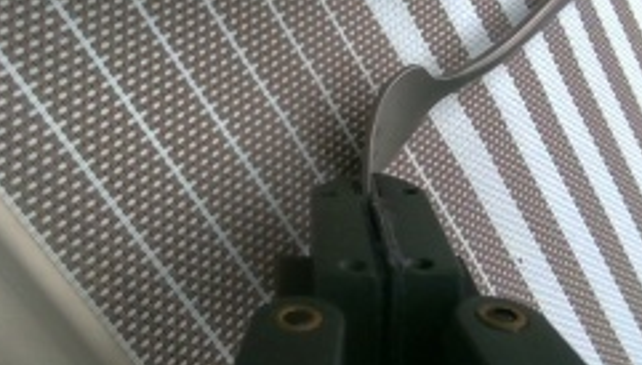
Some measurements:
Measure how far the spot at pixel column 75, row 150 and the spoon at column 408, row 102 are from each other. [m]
0.075 m
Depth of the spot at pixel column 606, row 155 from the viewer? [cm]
18.6 cm
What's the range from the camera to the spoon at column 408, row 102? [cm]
13.6 cm
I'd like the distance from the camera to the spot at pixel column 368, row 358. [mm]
79 mm
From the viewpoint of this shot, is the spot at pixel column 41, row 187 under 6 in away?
yes
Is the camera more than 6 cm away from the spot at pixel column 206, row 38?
yes
